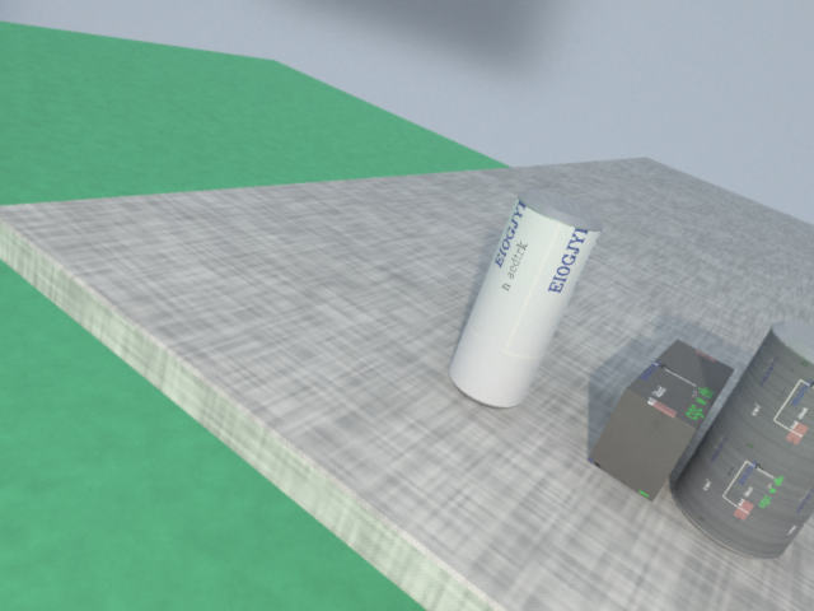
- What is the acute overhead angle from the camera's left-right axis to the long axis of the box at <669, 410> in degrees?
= 54
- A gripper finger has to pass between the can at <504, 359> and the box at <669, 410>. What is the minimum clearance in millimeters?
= 54
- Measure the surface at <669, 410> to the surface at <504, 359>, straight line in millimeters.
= 98
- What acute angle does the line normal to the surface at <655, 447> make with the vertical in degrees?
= 90
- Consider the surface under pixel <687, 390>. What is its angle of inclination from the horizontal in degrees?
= 0
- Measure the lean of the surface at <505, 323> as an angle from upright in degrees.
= 0
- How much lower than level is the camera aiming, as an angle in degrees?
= 24
